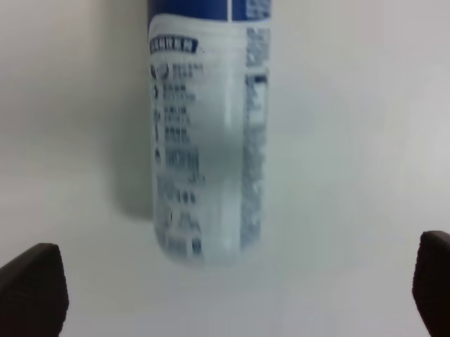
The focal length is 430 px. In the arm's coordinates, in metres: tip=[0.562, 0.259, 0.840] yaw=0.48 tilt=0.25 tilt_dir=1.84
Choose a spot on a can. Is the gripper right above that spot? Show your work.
Can: pixel (208, 45)
Where the gripper would land: (228, 216)
Gap right in the image ≈ -0.007 m
Gap up in the image ≈ 0.065 m
Image right, in the arm's axes = (cos(yaw), sin(yaw)) = (cos(0.48), sin(0.48)) = (0.887, 0.462)
Image up, in the arm's axes = (-sin(yaw), cos(yaw)) = (-0.462, 0.887)
Move = gap right · image right + gap up · image up = -0.007 · (0.887, 0.462) + 0.065 · (-0.462, 0.887) = (-0.036, 0.054) m
New position = tip + move = (0.562, 0.259) + (-0.036, 0.054) = (0.526, 0.313) m
Distance to move = √((-0.036)² + 0.054²) = 0.065 m
Lined up (within 0.02 m)? 0.065 ≥ 0.02, so no
